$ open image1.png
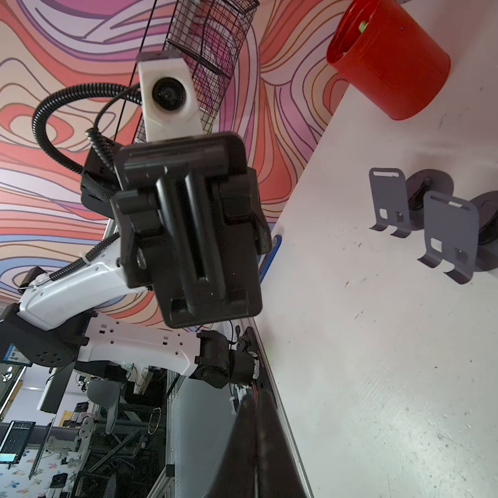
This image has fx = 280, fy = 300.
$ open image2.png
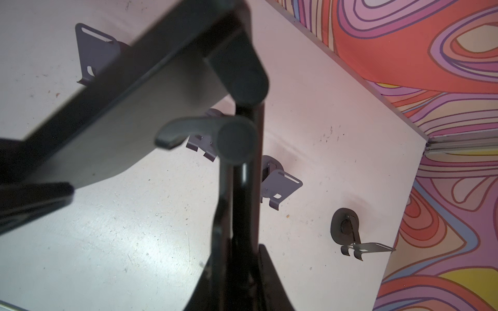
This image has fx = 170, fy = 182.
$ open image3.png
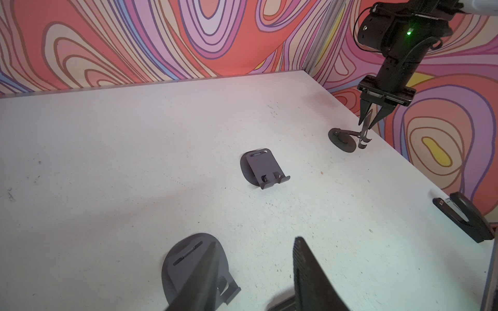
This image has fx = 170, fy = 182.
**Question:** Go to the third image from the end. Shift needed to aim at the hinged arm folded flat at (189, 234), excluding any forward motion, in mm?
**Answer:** left by 39 mm and up by 26 mm

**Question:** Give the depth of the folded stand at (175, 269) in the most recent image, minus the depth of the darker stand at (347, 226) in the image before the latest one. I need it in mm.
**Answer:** -206 mm

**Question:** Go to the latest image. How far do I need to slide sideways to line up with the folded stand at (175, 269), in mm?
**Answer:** left by 92 mm

